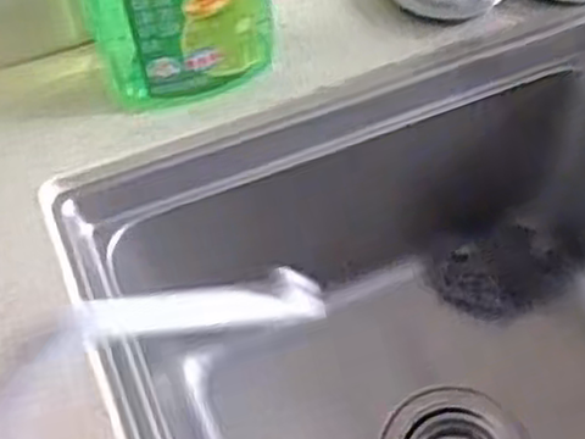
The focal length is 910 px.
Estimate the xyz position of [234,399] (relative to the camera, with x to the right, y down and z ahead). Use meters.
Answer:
(-0.042, 0.132, 0.676)

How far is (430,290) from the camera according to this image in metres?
0.725

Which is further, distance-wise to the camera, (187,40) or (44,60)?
(44,60)

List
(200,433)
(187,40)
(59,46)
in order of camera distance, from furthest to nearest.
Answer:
(200,433)
(59,46)
(187,40)

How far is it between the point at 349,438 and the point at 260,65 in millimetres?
289

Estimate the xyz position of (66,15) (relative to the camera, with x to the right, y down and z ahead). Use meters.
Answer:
(-0.138, -0.125, 0.566)

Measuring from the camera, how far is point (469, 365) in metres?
0.703

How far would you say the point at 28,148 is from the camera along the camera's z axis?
559mm

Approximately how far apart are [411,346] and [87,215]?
0.961ft

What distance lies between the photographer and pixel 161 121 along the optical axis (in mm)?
565

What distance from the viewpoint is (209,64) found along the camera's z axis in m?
0.530

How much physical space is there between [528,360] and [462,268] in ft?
0.281

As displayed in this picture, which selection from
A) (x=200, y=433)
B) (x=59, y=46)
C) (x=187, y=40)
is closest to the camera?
(x=187, y=40)

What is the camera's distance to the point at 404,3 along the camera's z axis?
0.594 metres

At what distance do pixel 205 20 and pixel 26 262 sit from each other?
0.166 meters

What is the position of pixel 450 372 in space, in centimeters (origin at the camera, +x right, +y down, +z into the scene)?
(12.4, 12.0, 70.8)

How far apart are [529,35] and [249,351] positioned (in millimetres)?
312

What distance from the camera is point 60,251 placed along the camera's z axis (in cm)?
51.7

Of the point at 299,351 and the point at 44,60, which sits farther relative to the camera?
the point at 299,351

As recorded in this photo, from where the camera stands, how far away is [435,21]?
1.944ft

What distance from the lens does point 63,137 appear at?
22.13 inches

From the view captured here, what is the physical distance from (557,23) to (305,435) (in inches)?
13.53

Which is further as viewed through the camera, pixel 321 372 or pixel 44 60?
pixel 321 372
